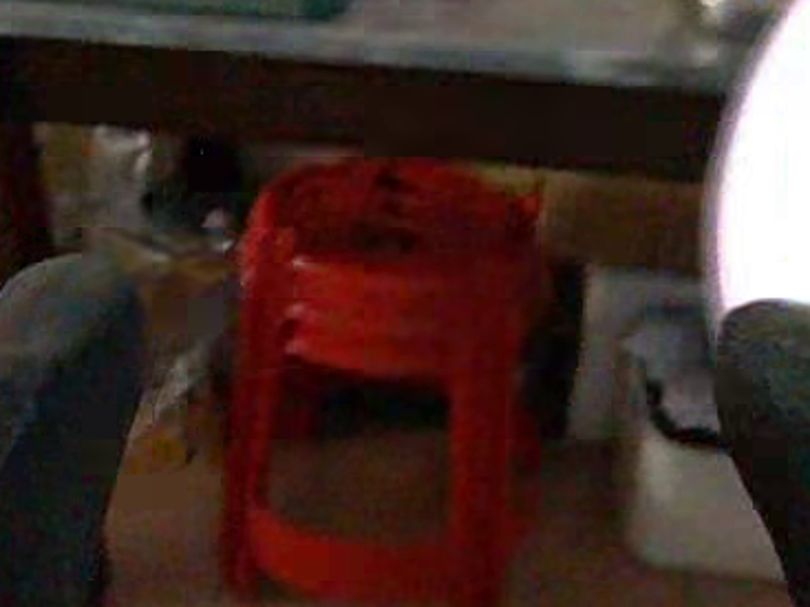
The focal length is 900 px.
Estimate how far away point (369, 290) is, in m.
0.85
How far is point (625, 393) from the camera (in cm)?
112.2
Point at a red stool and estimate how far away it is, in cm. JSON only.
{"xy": [387, 352], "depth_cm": 86.4}
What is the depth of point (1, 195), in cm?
72.9
